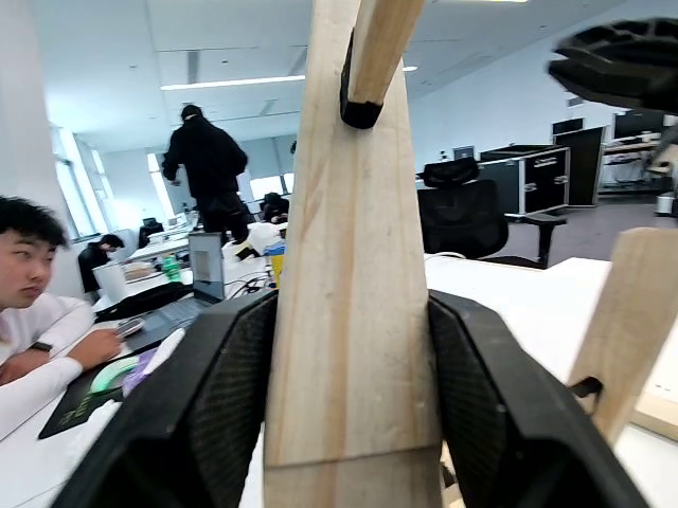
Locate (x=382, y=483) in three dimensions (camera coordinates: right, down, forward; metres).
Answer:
(0.008, 0.044, 0.069)

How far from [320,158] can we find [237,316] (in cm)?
5.4

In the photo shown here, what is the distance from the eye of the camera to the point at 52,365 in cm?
69.0

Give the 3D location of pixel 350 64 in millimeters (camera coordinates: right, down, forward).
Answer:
(1, -61, 91)

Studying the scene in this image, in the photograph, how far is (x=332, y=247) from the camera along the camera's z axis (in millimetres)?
87

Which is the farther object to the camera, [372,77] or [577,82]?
[577,82]

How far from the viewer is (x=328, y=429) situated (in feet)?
0.23

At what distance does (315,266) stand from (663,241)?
194 millimetres

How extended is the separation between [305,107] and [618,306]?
0.669 feet

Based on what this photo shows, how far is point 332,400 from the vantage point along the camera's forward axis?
0.07 metres

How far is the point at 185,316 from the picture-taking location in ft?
3.21

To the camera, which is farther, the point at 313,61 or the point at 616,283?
the point at 616,283

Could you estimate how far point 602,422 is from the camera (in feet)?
0.66

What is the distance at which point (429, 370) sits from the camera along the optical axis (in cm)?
7.8

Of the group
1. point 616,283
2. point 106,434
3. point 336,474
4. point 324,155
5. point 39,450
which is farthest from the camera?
point 39,450

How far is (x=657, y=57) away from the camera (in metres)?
0.14

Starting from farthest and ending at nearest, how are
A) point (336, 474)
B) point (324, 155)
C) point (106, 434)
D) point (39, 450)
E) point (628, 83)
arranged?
point (39, 450), point (628, 83), point (324, 155), point (336, 474), point (106, 434)

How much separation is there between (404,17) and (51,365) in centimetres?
92.9

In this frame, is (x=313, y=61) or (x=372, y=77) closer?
(x=372, y=77)

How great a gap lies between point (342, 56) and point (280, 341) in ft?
0.33

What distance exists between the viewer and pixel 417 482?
0.228 ft

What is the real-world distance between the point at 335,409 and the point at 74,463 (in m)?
0.60

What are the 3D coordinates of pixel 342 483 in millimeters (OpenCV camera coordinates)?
(-1, 44, 68)
